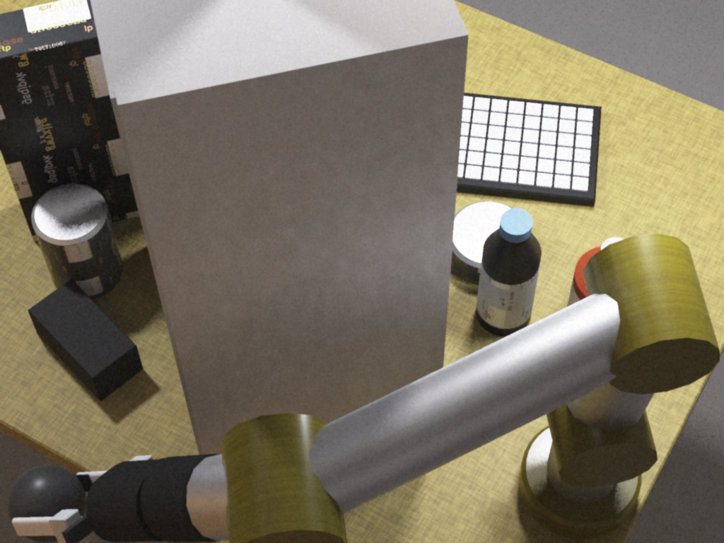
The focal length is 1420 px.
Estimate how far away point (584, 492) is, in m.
1.27
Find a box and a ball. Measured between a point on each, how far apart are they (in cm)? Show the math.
Box: at (85, 339), depth ≈ 137.7 cm
Ball: at (46, 495), depth ≈ 120.1 cm
Offset across the image ≈ 12.3 cm
Depth offset = 137.7 - 120.1 = 17.6 cm
Distance = √(offset across the image² + depth offset²) = √(12.3² + 17.6²) = 21.5 cm
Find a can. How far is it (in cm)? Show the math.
Location: (78, 239)
Edge pixels: (60, 186), (97, 298)
Size in pixels = √((97 - 60)² + (298 - 186)²) = 118 px
Actual size ≈ 12.5 cm
Depth = focal length × actual size / size in pixels = 1420 × 12.5 / 118 = 150.4 cm
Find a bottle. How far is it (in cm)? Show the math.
Location: (508, 275)
Edge pixels: (481, 268), (537, 276)
Size in pixels = √((537 - 481)² + (276 - 268)²) = 57 px
Actual size ≈ 5.4 cm
Depth = focal length × actual size / size in pixels = 1420 × 5.4 / 57 = 134.5 cm
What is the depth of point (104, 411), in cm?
138.9
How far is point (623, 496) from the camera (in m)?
1.30
